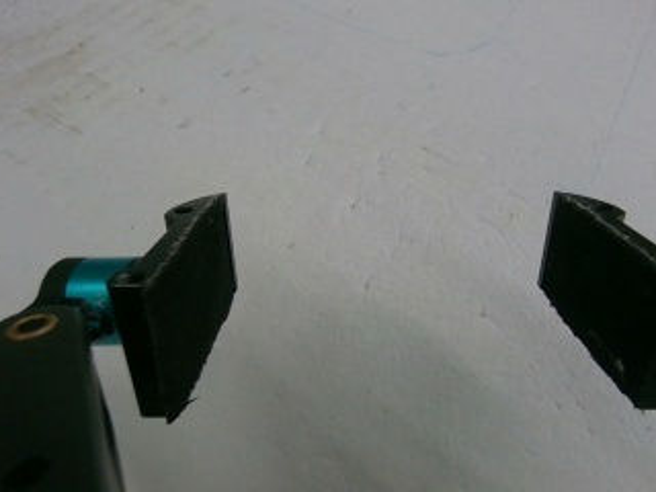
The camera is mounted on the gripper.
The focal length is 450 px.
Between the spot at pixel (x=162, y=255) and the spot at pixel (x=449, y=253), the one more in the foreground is the spot at pixel (x=162, y=255).
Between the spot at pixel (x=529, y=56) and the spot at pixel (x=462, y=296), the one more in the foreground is the spot at pixel (x=462, y=296).
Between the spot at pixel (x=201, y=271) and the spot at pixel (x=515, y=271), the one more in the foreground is the spot at pixel (x=201, y=271).
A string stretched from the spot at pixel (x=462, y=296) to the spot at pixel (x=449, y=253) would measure 1.7 cm.
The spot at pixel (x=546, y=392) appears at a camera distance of 12.3 cm.
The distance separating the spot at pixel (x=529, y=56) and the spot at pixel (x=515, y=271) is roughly 13.3 cm.
